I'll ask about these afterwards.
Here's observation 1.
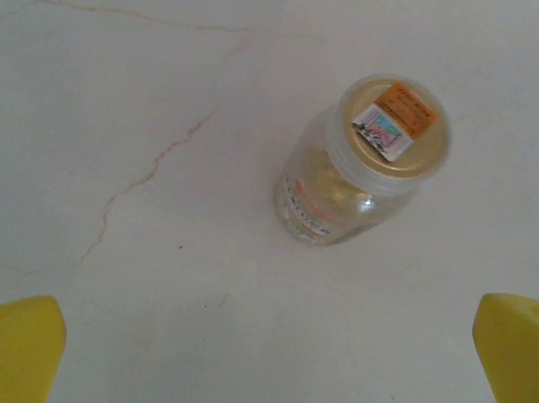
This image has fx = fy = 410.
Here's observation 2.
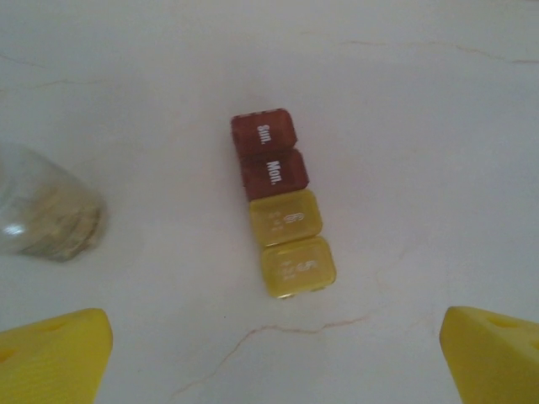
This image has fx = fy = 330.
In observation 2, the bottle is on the left.
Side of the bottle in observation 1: right.
